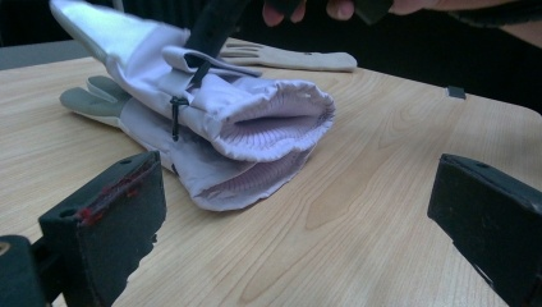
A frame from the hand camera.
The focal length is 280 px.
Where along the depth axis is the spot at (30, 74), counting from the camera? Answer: Around 0.371 meters
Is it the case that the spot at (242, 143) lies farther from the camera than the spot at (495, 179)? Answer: Yes
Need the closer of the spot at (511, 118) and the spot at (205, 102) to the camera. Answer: The spot at (205, 102)
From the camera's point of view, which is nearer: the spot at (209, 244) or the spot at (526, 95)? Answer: The spot at (209, 244)
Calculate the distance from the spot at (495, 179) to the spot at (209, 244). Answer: Around 0.135 meters
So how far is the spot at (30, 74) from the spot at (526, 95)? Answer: Around 0.698 meters
